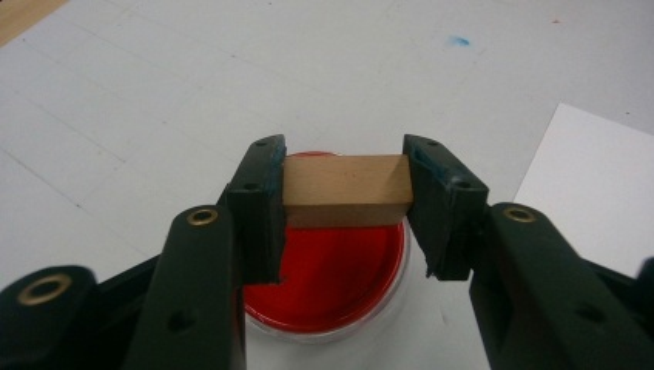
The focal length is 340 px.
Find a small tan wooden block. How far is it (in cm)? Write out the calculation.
Location: (346, 190)
Edges: (347, 155), (349, 225)
Size in pixels = √((349 − 347)² + (225 − 155)²) = 70 px
Actual size ≈ 1.9 cm
Depth = focal length × actual size / size in pixels = 340 × 1.9 / 70 = 9.2 cm
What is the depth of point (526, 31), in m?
0.199
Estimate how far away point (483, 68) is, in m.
0.188
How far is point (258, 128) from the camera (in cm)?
18.0
